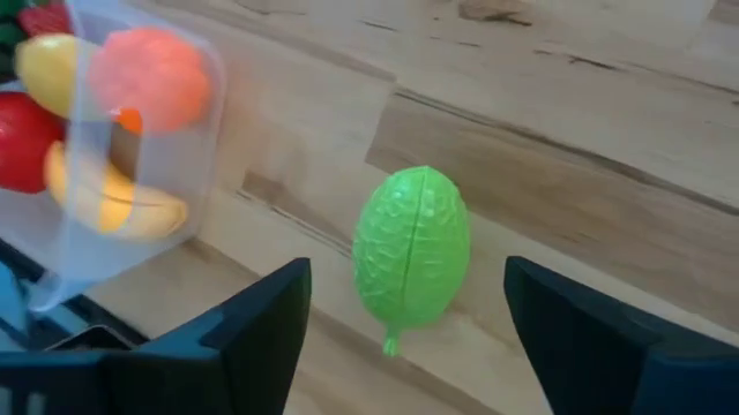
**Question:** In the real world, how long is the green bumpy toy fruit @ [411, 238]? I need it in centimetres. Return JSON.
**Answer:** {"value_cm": 6.7}

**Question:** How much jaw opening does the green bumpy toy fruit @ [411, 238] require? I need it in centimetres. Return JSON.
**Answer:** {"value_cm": 4.7}

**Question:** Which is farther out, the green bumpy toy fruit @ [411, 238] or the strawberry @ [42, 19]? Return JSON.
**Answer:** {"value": "strawberry"}

